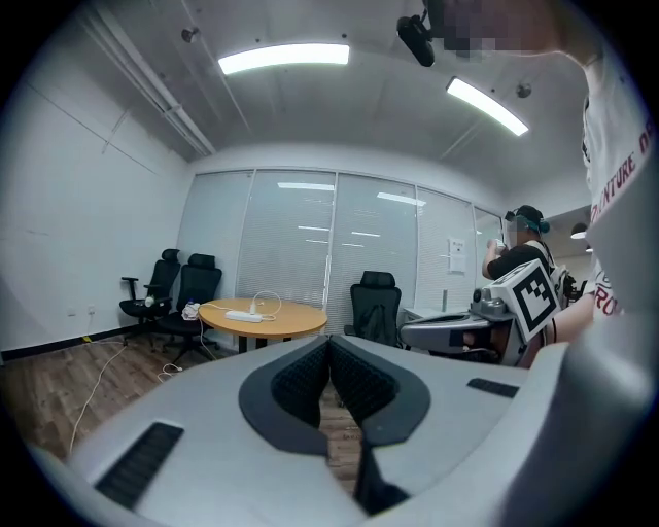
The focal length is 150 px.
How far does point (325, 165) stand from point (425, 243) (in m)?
1.637

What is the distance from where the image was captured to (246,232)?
1732 mm

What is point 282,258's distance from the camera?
172.1cm

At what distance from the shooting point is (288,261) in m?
1.721

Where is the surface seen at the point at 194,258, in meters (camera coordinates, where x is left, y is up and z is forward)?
(1.622, 0.029, 1.523)

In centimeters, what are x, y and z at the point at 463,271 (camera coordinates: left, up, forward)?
(-190.6, -14.1, 178.7)

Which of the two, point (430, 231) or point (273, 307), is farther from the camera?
point (430, 231)

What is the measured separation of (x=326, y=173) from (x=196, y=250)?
6.559 ft

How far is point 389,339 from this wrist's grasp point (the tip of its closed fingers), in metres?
1.390

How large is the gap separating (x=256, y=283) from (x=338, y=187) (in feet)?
4.947

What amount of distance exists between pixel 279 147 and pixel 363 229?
1.641 metres

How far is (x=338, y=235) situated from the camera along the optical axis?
1.757 m

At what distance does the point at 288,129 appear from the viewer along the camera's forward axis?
185.6 centimetres

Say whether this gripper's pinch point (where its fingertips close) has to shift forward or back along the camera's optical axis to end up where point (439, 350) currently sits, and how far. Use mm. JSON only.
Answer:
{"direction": "forward", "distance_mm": 33}

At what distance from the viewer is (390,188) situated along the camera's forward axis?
6.009 ft

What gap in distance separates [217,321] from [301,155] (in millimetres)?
2090

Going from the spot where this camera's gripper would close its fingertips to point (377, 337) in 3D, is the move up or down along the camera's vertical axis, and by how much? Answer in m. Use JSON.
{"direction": "down", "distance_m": 0.605}

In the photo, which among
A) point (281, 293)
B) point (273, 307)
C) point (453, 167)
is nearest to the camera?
point (273, 307)

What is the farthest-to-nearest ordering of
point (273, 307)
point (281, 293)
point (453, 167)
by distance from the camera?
point (453, 167) → point (281, 293) → point (273, 307)

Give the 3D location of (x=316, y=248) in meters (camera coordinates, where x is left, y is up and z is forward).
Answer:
(0.139, 0.145, 1.740)

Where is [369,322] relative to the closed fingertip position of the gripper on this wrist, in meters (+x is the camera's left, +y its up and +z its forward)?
(-0.351, -0.497, 1.199)

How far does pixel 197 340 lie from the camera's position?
4.376ft

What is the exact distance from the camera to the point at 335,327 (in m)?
1.671

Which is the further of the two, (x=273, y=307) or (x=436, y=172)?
(x=436, y=172)

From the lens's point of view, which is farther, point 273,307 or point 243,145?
point 243,145

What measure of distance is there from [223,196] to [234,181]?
24.1cm

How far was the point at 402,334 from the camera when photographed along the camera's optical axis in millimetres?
177
